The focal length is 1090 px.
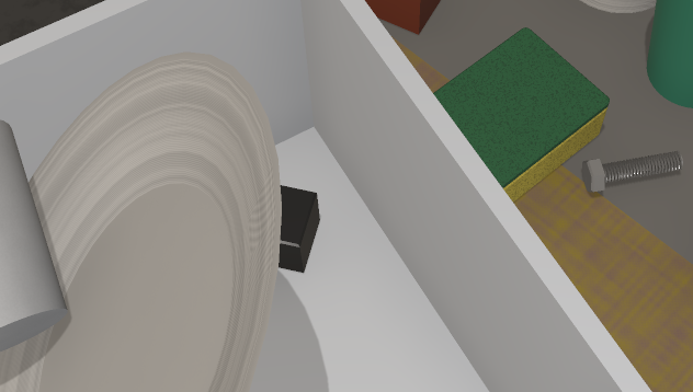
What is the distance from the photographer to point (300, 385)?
590 mm

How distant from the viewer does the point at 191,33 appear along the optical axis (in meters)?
0.543

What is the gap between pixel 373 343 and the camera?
60.0 cm

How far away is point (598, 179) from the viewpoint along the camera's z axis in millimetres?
631

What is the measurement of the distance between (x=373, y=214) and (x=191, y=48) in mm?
151

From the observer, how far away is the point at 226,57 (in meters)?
0.572

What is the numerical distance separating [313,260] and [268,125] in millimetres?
259

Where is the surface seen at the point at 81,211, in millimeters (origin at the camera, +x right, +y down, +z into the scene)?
(-117, 7, 488)

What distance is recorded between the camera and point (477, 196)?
45.7 centimetres

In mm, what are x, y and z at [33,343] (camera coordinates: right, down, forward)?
(-137, 65, 484)

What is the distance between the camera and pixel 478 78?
25.30 inches

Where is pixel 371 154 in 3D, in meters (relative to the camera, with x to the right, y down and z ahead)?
(0.013, -0.022, 0.580)

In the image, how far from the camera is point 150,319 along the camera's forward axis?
0.424m

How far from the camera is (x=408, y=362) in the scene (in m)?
0.594
